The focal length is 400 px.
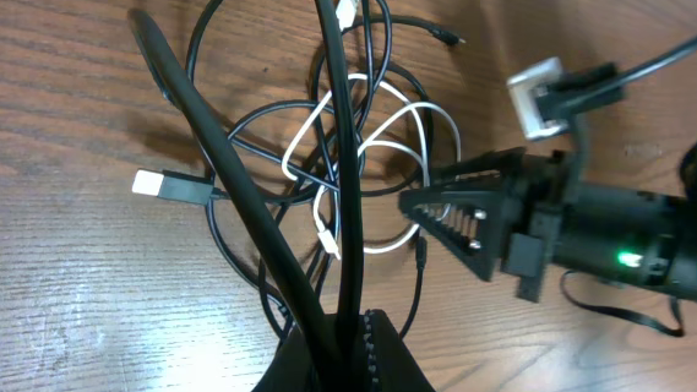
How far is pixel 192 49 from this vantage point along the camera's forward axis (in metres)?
0.230

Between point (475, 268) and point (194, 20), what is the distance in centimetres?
22.7

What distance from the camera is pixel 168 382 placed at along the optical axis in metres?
0.257

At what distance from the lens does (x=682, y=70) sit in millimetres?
488

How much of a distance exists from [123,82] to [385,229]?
0.671 feet

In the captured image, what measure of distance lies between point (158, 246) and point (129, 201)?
0.106 ft

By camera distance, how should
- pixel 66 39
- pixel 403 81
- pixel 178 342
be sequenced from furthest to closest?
pixel 403 81, pixel 178 342, pixel 66 39

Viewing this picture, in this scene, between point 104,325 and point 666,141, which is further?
point 666,141

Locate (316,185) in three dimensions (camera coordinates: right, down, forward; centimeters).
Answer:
(-2.2, -0.7, 27.6)

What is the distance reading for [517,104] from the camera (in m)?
0.225

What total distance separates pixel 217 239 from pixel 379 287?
0.449 feet

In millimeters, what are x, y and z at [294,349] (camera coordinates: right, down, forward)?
(-10, 28, 74)

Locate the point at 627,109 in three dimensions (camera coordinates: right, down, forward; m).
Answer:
(0.315, -0.098, 0.447)

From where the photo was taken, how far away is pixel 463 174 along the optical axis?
0.299 m

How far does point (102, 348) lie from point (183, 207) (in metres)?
0.096

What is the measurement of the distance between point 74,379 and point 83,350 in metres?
0.018

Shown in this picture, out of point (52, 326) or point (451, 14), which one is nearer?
point (52, 326)

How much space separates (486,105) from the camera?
34.7 centimetres

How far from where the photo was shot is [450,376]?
37.8cm

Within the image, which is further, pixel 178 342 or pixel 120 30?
pixel 178 342

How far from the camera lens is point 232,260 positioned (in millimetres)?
261

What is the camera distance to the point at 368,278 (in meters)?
0.317

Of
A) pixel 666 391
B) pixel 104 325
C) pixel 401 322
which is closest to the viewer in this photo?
pixel 104 325
